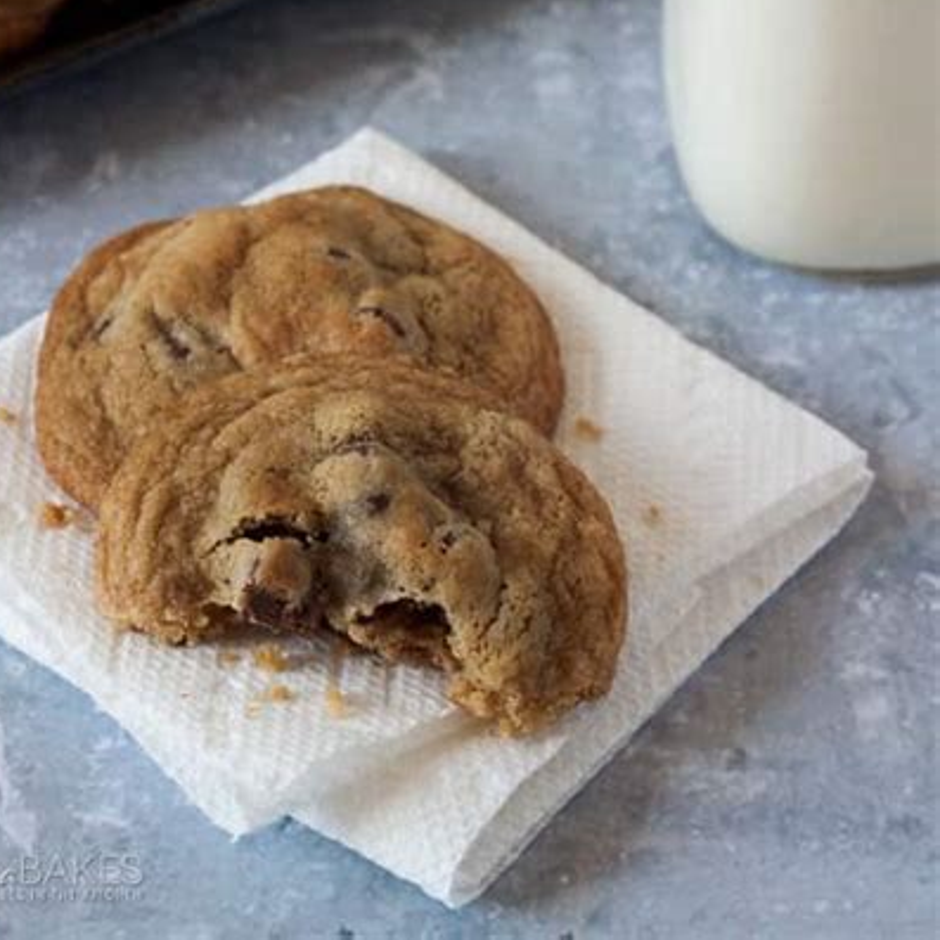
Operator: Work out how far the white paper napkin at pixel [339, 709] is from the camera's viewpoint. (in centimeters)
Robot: 58.3 cm
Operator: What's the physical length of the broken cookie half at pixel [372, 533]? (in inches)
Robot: 3.1 in
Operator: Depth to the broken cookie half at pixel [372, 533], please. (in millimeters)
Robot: 576 mm
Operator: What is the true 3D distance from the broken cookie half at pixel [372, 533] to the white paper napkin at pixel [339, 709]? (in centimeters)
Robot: 2.9 cm
